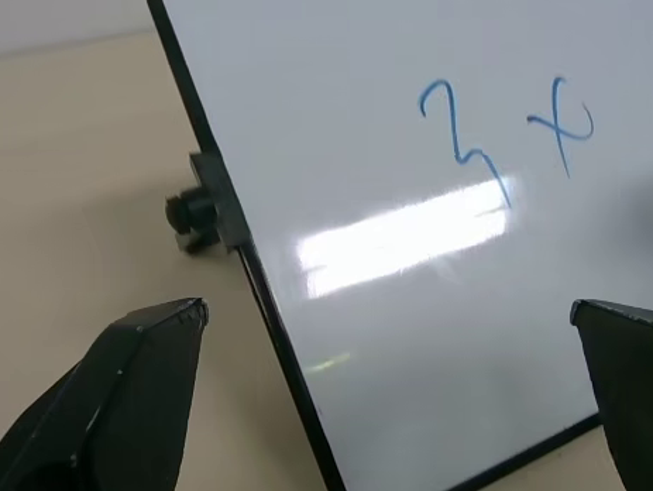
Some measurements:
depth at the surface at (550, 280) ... 20 cm
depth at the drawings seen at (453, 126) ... 20 cm
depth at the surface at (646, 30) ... 24 cm
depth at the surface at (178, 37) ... 19 cm
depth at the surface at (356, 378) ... 17 cm
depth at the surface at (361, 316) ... 18 cm
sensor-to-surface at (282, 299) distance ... 17 cm
